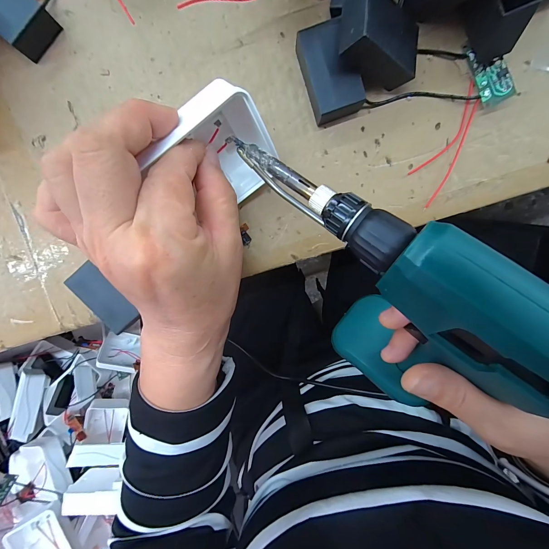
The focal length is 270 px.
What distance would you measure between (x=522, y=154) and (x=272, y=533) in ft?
1.00

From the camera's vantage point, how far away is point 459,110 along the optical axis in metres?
0.18

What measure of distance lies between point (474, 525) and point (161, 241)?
23.2cm

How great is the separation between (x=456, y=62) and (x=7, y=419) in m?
0.70

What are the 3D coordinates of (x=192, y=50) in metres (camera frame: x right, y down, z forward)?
(-0.052, -0.142, 0.172)

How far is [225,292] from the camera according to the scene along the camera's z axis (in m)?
0.14

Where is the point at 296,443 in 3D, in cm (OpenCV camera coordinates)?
(2.2, 16.9, 27.0)

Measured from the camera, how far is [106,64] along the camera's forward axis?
17.3 centimetres

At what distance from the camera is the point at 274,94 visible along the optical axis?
0.18 m

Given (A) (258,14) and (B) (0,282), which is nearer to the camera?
(A) (258,14)

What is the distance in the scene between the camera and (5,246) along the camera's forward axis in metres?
0.19

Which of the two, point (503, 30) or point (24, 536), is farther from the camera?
point (24, 536)

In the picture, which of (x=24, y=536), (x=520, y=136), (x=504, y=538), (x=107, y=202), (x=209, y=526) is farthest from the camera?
(x=24, y=536)

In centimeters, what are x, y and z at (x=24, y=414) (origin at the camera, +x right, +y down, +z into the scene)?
(-36.9, 20.6, 39.8)

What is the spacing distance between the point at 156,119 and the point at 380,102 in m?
0.14

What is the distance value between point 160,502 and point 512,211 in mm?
1254

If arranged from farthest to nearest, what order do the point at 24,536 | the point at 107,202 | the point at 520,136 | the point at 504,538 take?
the point at 24,536 → the point at 520,136 → the point at 504,538 → the point at 107,202

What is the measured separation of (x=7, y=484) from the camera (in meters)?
0.37

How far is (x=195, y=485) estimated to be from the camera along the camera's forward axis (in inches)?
7.82

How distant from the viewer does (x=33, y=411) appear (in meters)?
0.41

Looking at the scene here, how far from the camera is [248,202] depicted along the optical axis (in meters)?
0.19

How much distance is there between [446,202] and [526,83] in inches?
3.47
